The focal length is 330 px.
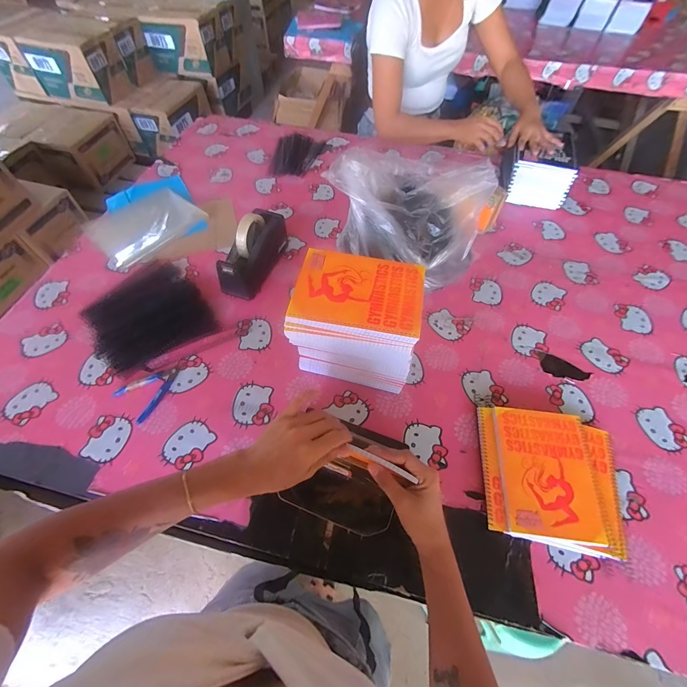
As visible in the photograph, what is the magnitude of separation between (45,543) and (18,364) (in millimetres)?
538

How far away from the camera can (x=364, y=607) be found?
0.70 m

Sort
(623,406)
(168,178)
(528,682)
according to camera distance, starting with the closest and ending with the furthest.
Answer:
(623,406)
(168,178)
(528,682)

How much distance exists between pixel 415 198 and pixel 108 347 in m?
0.70

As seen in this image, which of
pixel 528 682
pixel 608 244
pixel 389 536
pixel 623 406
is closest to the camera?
pixel 389 536

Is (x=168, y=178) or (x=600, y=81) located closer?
(x=168, y=178)

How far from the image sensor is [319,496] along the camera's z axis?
54.1cm

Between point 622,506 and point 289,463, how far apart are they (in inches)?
21.87

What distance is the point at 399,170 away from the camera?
0.75 m

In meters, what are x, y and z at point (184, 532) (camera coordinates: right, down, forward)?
(-0.251, 0.299, 0.527)

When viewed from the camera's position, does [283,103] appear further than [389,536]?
Yes

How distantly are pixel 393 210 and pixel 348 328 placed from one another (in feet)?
0.96

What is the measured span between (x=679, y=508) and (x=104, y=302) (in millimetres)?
1171

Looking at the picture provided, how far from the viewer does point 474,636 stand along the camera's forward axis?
359 millimetres

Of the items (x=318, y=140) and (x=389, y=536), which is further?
(x=318, y=140)

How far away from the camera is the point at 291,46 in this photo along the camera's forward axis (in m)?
1.84

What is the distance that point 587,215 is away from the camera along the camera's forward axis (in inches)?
37.83

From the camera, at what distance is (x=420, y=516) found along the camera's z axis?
0.41 m

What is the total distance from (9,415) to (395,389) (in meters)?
0.71

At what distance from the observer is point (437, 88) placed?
1.09m

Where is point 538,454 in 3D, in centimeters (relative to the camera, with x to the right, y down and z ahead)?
(32.7, 18.7, 55.6)

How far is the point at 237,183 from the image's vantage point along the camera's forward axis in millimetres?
1027

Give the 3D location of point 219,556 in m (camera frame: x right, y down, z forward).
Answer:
(-0.473, 0.810, 1.262)
